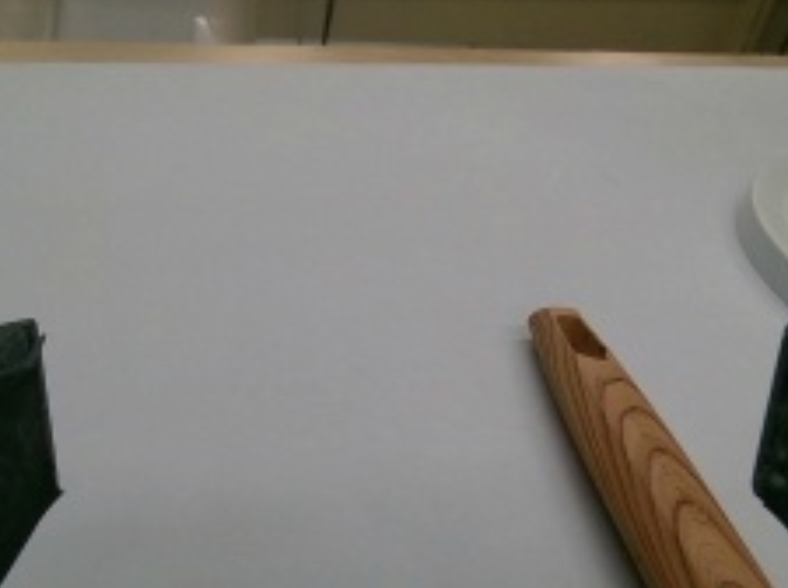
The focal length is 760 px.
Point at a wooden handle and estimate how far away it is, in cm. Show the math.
Location: (667, 533)
Edge pixels: (622, 535), (705, 491)
Span in the image = sqrt((705 - 622)^2 + (535 - 491)^2) = 94 px
True span: about 2.0 cm
Distance = focal length * true span / span in the image = 760 * 2.0 / 94 = 16.2 cm
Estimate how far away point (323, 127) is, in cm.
33.7
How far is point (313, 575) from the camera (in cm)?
15.8
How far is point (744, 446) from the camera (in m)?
0.200
